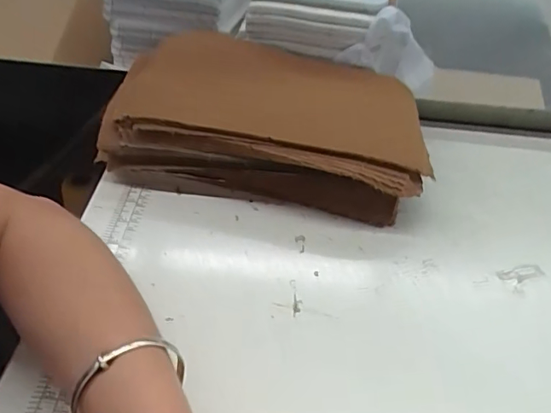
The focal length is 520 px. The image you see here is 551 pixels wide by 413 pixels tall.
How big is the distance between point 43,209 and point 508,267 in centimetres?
34.1

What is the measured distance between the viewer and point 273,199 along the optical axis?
44.8cm

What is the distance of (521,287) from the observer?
39.9cm

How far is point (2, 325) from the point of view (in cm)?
100.2

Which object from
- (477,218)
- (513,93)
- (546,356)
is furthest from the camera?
(513,93)

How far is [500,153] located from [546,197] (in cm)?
7.9

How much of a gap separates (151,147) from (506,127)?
15.76 inches

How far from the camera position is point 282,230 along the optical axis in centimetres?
41.7

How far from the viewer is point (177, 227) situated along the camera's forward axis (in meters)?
0.411

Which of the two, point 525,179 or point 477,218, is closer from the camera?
point 477,218

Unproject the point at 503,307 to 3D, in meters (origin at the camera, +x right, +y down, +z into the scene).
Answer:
(0.174, 0.077, 0.397)

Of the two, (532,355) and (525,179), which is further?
(525,179)

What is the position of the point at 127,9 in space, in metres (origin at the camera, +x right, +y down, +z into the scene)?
(-0.171, -0.227, 0.600)

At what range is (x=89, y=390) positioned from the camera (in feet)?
0.742

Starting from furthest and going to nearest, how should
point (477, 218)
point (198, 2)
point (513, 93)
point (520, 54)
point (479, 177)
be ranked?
1. point (520, 54)
2. point (513, 93)
3. point (198, 2)
4. point (479, 177)
5. point (477, 218)

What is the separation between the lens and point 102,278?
263 mm

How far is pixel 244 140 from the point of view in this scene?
415mm

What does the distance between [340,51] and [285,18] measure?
0.066m

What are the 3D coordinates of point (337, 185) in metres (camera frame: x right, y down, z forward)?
(0.050, -0.017, 0.424)

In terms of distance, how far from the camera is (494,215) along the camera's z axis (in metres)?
0.469

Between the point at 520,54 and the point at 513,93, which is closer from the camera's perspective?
the point at 513,93

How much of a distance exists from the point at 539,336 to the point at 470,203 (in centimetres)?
13.2

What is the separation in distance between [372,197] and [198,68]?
22.8 centimetres
